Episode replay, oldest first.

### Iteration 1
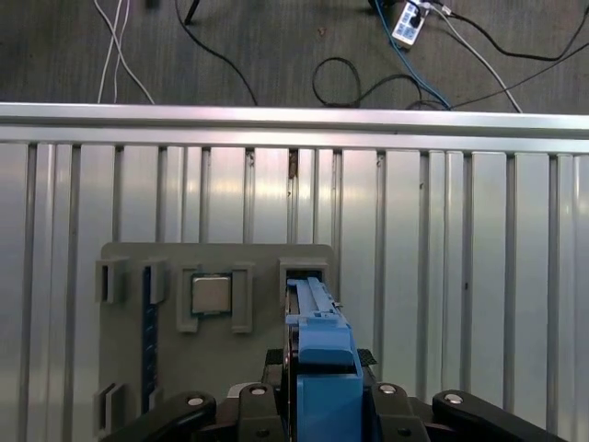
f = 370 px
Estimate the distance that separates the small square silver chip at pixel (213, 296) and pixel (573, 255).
About 0.327 metres.
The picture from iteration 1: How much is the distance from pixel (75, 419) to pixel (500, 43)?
About 1.456 metres.

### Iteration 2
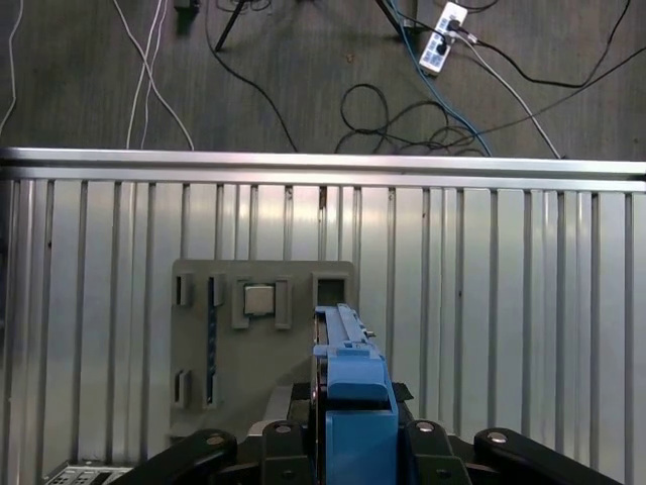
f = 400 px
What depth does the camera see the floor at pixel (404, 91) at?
About 1.319 metres.

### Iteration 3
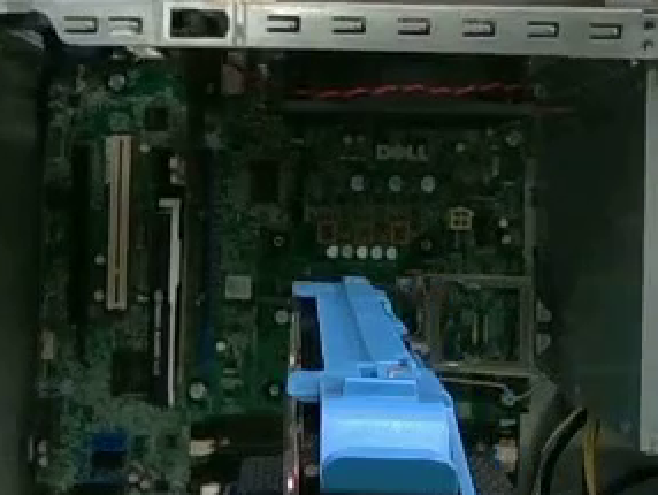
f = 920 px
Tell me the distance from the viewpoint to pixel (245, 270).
About 0.465 metres.
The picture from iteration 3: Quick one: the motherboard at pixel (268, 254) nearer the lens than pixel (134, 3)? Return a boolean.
False
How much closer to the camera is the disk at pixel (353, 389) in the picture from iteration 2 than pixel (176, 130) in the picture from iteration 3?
0.337 metres.

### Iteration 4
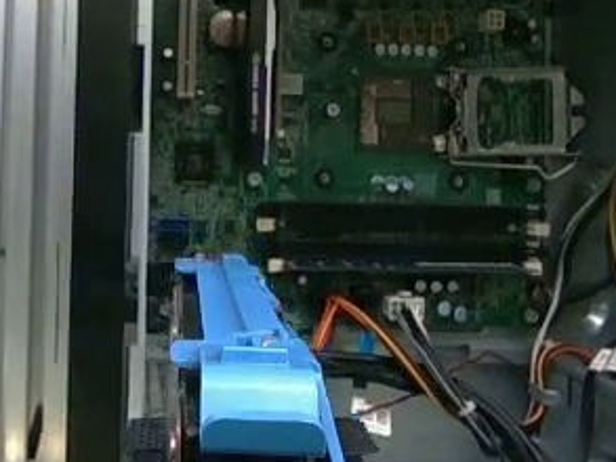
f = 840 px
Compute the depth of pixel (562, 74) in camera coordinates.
About 0.461 metres.
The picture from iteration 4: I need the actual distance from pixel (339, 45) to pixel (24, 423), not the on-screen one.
About 0.272 metres.
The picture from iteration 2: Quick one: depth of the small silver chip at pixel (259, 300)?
About 0.443 metres.

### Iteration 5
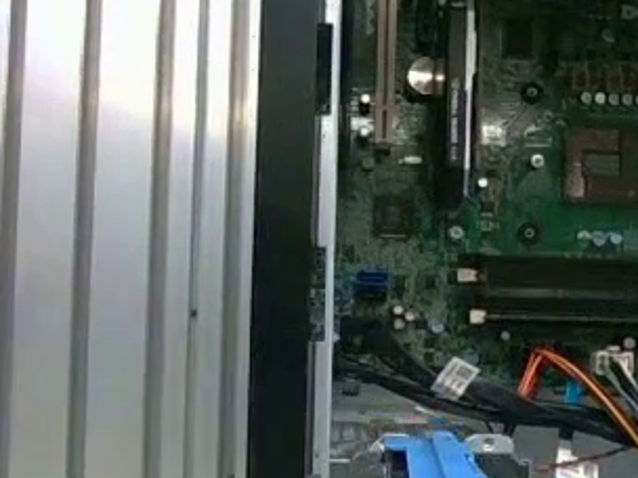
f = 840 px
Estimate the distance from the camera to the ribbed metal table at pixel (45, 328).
About 0.453 metres.
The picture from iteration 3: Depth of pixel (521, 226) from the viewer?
About 0.467 metres.
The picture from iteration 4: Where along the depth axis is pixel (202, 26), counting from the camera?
About 0.439 metres.
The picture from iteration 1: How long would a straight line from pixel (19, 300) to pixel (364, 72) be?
About 1.132 metres.
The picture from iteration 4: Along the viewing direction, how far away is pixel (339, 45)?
About 0.458 metres.
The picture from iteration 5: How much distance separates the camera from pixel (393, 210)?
About 0.434 metres.
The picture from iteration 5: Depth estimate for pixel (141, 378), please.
About 0.447 metres.
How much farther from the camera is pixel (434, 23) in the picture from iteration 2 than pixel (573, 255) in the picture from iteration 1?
0.963 metres.
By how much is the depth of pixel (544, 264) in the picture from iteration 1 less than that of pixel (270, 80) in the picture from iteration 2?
0.991 metres.
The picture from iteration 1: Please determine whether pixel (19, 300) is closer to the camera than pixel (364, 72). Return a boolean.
True
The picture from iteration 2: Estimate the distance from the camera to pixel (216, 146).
About 1.315 metres.
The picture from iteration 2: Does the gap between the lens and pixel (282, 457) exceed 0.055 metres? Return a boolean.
True
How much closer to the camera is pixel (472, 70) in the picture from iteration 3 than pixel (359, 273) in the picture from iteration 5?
0.107 metres.
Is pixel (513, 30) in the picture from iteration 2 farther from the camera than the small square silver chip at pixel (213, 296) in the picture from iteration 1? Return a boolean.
True
